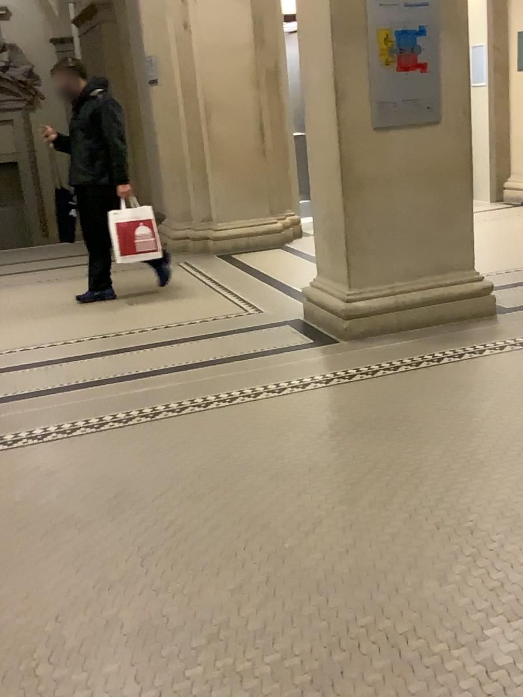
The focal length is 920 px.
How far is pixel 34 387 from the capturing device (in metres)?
4.87

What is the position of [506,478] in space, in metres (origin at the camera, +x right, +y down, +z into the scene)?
(0.88, 0.47, 3.24)

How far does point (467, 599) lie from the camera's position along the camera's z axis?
99.0 inches

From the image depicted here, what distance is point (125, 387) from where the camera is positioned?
4773mm

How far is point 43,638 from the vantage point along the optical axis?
2.56 m

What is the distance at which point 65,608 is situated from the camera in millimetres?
2706

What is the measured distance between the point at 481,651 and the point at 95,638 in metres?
1.03

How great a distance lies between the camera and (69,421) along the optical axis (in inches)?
170

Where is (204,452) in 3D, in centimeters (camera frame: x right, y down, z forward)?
(-24, 43, 380)

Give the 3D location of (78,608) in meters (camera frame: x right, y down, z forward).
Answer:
(-0.53, 0.75, 2.70)

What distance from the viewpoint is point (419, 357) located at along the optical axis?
474cm

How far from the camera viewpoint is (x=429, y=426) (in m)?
3.80

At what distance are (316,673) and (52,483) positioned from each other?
1692 millimetres

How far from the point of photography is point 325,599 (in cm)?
260
